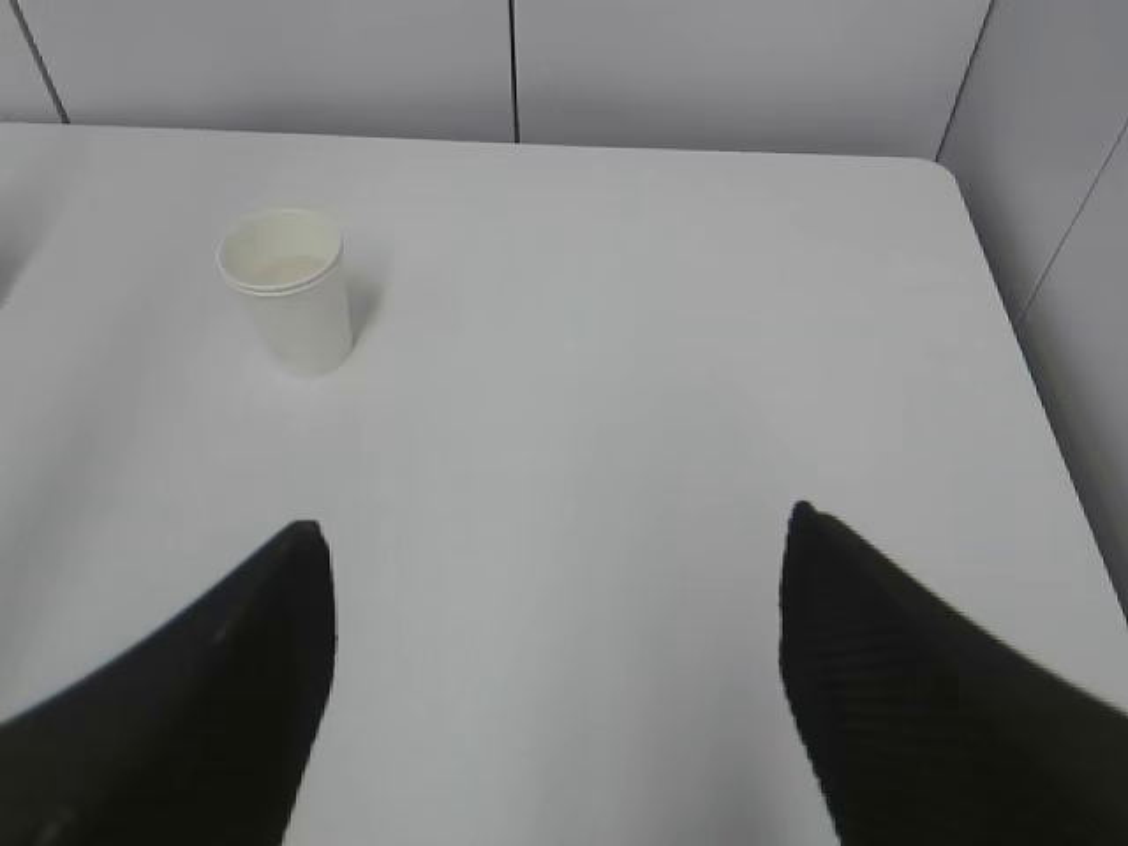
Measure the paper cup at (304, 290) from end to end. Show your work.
Real size ≈ 10.3 cm
Edges: (257, 215), (346, 357)
Apparent size = √((346 - 257)² + (357 - 215)²) = 168 px
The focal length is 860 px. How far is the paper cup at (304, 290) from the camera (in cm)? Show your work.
Depth = focal length · real size / apparent size = 860 · 10.3 / 168 = 52.7 cm
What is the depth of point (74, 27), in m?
0.727
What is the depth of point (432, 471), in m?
0.517
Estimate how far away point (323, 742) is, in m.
0.411
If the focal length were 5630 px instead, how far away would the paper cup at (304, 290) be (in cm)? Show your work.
Depth = focal length · real size / apparent size = 5630 · 10.3 / 168 = 345.2 cm
